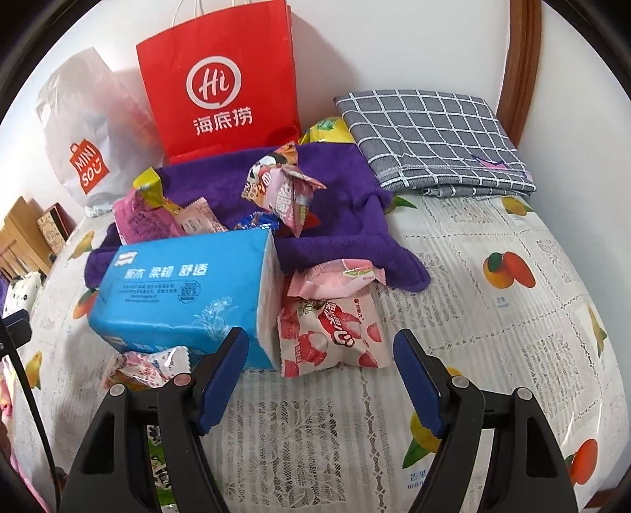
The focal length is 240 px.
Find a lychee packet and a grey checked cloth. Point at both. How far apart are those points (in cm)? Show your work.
Lychee packet: pixel (320, 334), depth ~ 15.2 cm
Grey checked cloth: pixel (434, 143), depth ~ 31.6 cm
Difference across the image ~ 29.8 cm
Depth difference = 31.6 - 15.2 = 16.4 cm
Distance = sqrt(difference across the image**2 + depth difference**2) = sqrt(29.8**2 + 16.4**2) = 34.0 cm
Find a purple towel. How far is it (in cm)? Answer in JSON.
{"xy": [336, 239], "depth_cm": 19.0}
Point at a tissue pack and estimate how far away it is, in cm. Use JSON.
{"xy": [182, 291], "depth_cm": 13.4}
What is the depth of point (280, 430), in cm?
13.3
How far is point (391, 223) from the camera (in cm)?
25.1
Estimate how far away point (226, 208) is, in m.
0.282
